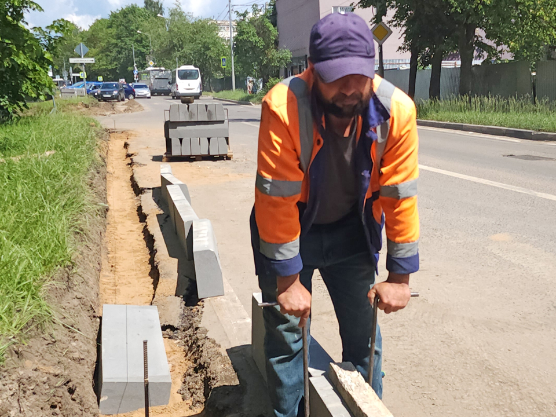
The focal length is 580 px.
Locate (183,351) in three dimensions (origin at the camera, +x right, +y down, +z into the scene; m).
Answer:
(-0.66, 0.99, 4.03)

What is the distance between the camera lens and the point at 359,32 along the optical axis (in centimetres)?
201

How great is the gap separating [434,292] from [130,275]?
2894mm

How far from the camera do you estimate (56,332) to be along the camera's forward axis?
10.8 feet

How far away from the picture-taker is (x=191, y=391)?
3475mm

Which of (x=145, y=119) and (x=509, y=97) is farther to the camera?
(x=145, y=119)

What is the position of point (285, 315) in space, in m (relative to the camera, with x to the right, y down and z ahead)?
(0.03, 0.45, 2.43)

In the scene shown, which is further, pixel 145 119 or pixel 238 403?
pixel 145 119

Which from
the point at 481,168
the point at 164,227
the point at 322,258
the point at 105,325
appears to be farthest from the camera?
the point at 481,168

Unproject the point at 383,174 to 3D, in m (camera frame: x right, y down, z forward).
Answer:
(0.40, -0.13, 2.18)

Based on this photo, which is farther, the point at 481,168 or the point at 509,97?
the point at 509,97

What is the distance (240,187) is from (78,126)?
5237 millimetres

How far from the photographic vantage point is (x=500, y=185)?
27.3 feet

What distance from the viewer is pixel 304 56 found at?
43.5 metres

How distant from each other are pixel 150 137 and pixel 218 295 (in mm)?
12578

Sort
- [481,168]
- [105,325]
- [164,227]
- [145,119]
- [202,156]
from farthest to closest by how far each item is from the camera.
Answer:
[145,119] > [202,156] > [481,168] > [164,227] > [105,325]

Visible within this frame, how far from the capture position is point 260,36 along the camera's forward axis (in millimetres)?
41094

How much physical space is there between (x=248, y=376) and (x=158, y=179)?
6.91m

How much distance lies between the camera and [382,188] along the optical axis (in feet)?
7.23

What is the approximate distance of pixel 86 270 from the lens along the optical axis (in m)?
4.58

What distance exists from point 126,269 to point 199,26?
218ft

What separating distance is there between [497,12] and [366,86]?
677 inches

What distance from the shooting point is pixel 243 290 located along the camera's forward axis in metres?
4.83
